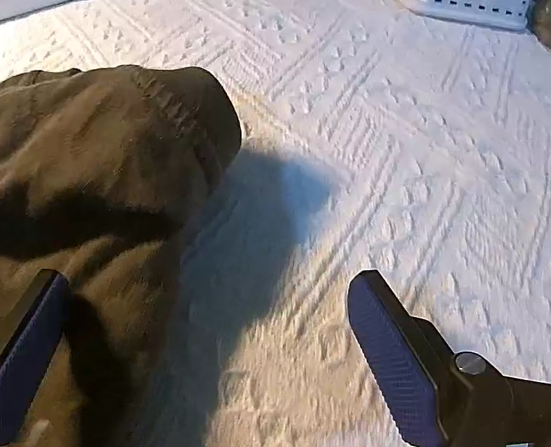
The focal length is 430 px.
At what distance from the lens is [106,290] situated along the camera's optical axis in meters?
0.11

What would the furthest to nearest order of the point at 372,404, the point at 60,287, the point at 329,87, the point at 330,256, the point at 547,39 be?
the point at 547,39 > the point at 329,87 > the point at 330,256 > the point at 372,404 > the point at 60,287

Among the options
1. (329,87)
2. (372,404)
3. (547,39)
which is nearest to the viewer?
(372,404)

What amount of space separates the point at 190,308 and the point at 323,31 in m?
0.17

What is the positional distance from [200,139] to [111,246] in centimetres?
4.3

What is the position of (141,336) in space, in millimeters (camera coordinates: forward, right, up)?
(109, -35, -31)

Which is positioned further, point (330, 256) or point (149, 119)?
point (330, 256)

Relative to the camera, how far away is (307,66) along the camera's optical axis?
0.20 m

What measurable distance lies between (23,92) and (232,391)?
121 millimetres

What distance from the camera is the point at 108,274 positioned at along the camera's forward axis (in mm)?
112

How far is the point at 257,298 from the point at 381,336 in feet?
0.16

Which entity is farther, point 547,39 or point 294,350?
point 547,39

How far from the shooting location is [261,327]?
0.13 m

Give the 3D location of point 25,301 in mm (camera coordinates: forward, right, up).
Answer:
(88, -58, -20)

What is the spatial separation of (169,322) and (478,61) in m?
0.21

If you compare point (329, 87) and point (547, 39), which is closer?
point (329, 87)

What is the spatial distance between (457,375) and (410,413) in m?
0.01

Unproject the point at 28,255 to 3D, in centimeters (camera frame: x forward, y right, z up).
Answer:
(11.7, -7.5, -1.2)

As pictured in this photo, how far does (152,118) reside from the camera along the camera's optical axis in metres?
0.12

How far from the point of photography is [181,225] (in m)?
0.12

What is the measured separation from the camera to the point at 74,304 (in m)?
0.11

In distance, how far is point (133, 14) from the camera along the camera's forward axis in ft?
0.74

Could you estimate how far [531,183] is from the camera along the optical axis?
169 mm
